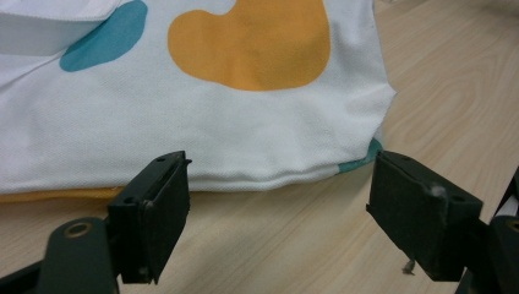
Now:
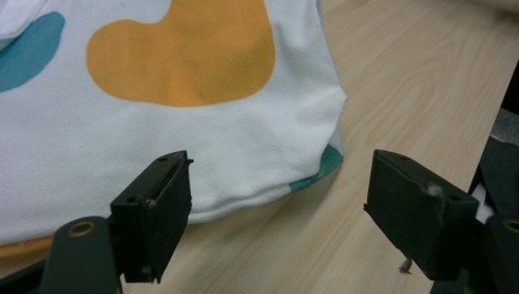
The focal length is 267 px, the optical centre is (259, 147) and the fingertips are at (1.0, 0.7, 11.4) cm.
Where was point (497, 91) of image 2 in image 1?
out of view
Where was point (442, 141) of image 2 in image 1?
[479, 146]
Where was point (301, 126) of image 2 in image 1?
[351, 115]
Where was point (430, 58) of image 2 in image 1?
[471, 67]
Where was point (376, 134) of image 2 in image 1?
[414, 133]
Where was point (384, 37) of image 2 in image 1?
[426, 44]
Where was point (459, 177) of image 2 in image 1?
[495, 180]
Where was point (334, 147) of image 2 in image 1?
[377, 139]
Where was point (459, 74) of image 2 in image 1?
[500, 85]
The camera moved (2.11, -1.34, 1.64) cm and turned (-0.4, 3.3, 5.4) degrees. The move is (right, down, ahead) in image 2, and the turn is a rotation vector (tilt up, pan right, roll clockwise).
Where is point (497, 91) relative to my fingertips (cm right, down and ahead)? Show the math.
Same point in image 1: out of view, so can't triangulate
Depth ≈ 24.7 cm
Right of the camera ≈ 22.3 cm
Down from the camera ≈ -5.3 cm
From the fingertips = (right, down, depth) − fingertips = (22.3, -5.3, 24.7) − (1.0, 0.7, 11.4) = (21.3, -6.0, 13.3) cm
Between the fingers? no
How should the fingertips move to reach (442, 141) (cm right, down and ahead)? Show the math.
Same point in image 1: (479, 146)
Lens distortion: small
With the camera's turn undone = (479, 146) rotated by (0.4, -3.3, -5.4) degrees = (453, 125)
Disparity in y = 125 − 141 = -16 px
Pixels from centre = 125 − 147 = -22 px
Depth = (focal length × move down − pixels from centre × move ahead) / disparity = (267 × (-1.34) − (-22) × 1.64) / (-16) = (-357.78 − (-36.08)) / (-16) = -321.7 / (-16) = 20.1 cm
Right of the camera = (x − centre x) × depth / focal length = (442 − 259) × 20.1 / 267 = 13.8 cm
Down from the camera = (y − centre y) × depth / focal length = (141 − 147) × 20.1 / 267 = -0.5 cm
From the fingertips = (right, down, depth) − fingertips = (13.8, -0.5, 20.1) − (1.0, 0.7, 11.4) = (12.8, -1.2, 8.7) cm
Between the fingers? no
